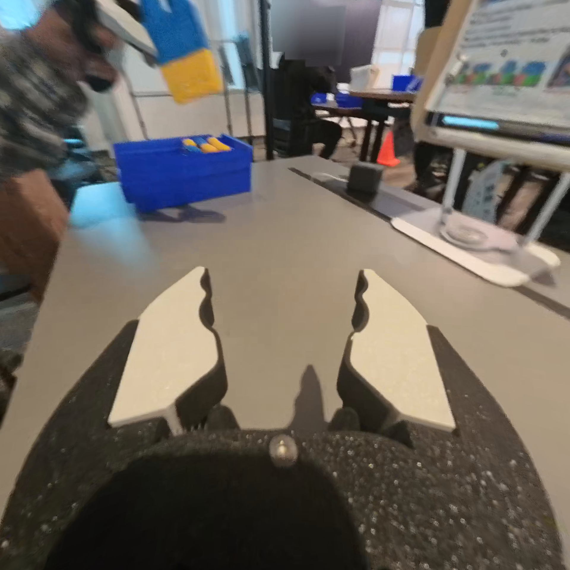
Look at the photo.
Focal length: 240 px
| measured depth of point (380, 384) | 0.067 m |
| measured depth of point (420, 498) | 0.043 m |
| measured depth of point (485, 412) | 0.061 m |
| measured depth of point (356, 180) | 0.606 m |
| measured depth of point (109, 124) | 3.680 m |
